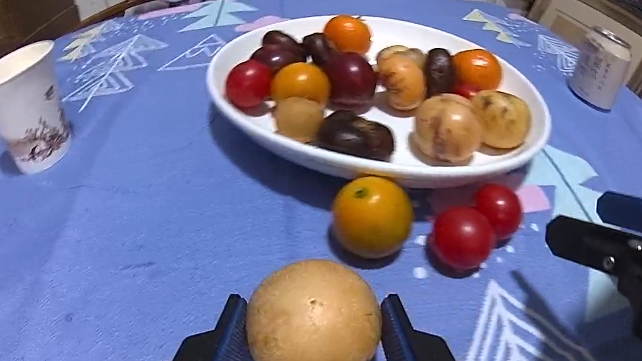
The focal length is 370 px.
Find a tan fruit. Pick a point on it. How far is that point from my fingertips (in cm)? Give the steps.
Where the fingertips would meet: pixel (311, 310), depth ≈ 13.1 cm
Tan fruit: pixel (314, 325), depth ≈ 10.4 cm
Forward = object depth - fingertip depth = 10.4 - 13.1 = -2.7 cm
Right of the fingertips ≈ 0.1 cm
Down from the fingertips ≈ -0.2 cm
Total distance = sqrt(forward^2 + right^2 + down^2) = sqrt((-2.7)^2 + 0.1^2 + (-0.2)^2) = 2.7 cm
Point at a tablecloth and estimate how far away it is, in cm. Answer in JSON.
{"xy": [81, 268], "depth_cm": 16.3}
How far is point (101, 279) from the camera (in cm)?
16.0
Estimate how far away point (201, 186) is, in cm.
20.7
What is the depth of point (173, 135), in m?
0.242
